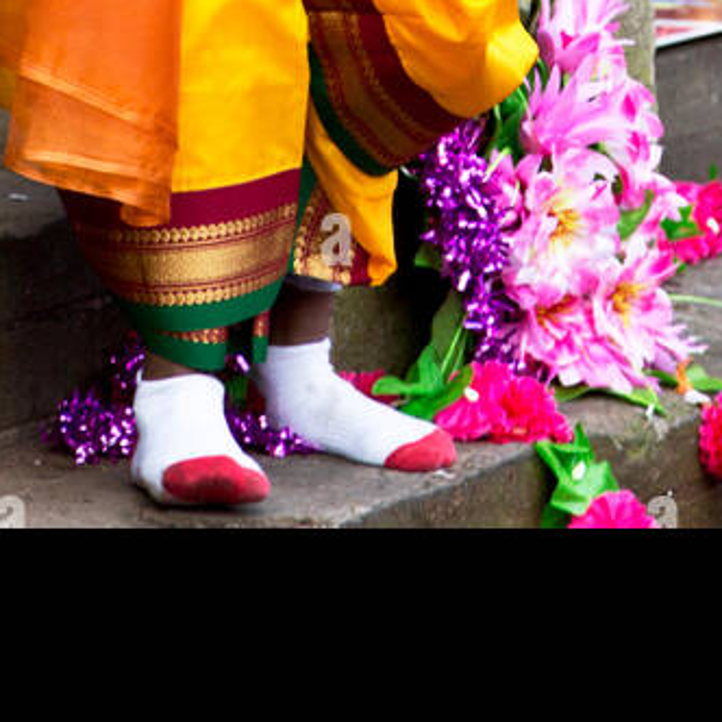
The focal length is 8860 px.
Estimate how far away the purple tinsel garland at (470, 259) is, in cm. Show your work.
Endpoints: (452, 130), (481, 360)
Real size ≈ 24.0 cm
Size in pixels = √((481 − 452)² + (360 − 130)²) = 232 px
Depth = focal length × real size / size in pixels = 8860 × 24.0 / 232 = 916.6 cm
